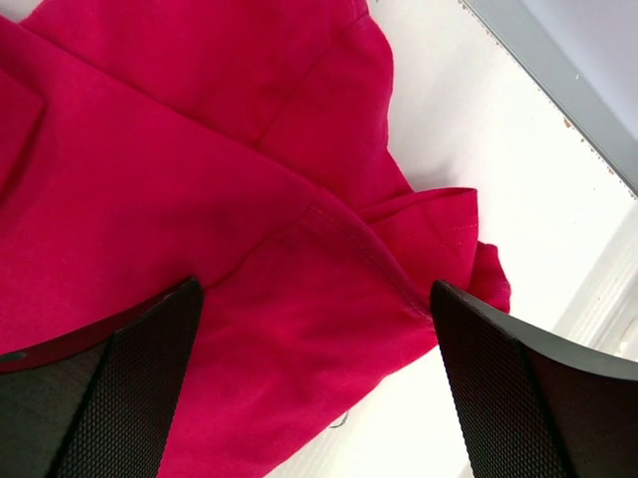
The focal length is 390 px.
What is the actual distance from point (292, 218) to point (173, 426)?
0.10 m

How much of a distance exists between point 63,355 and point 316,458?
6.43 inches

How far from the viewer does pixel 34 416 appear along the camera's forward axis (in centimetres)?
6.3

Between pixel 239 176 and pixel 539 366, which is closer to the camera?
pixel 539 366

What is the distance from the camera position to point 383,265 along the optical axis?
15.7 cm

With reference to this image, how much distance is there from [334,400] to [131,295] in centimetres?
9.5

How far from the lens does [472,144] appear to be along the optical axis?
0.19 meters

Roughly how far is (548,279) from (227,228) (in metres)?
0.19

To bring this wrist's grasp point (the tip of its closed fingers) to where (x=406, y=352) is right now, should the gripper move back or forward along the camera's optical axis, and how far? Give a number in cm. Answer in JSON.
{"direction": "forward", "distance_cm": 2.5}

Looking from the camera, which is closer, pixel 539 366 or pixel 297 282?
pixel 539 366

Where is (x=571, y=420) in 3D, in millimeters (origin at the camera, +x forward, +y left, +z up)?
(66, -43, -31)

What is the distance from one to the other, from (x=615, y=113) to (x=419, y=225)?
0.530ft

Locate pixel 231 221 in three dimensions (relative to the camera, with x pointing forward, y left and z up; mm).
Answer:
(145, 33, 6)

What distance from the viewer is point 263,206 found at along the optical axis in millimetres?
147

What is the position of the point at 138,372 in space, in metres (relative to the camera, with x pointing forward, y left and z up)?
(0.098, 0.046, -0.034)

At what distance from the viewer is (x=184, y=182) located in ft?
0.45

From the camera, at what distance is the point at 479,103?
7.34 inches

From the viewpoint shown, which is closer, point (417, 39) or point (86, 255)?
point (86, 255)

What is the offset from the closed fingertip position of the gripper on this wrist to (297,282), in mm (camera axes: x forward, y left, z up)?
(7, 6, 1)

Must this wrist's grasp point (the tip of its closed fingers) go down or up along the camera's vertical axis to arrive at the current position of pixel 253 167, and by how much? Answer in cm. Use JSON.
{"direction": "up", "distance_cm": 4.4}

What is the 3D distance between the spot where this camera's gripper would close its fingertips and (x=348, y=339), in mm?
32

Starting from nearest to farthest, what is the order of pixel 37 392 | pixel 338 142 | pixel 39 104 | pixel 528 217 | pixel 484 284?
1. pixel 37 392
2. pixel 39 104
3. pixel 338 142
4. pixel 484 284
5. pixel 528 217

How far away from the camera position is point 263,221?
0.15 meters

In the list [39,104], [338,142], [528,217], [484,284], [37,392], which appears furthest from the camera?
[528,217]

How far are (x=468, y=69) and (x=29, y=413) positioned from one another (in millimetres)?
197

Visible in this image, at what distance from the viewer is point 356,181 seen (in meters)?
0.15

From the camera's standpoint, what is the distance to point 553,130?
8.07 inches
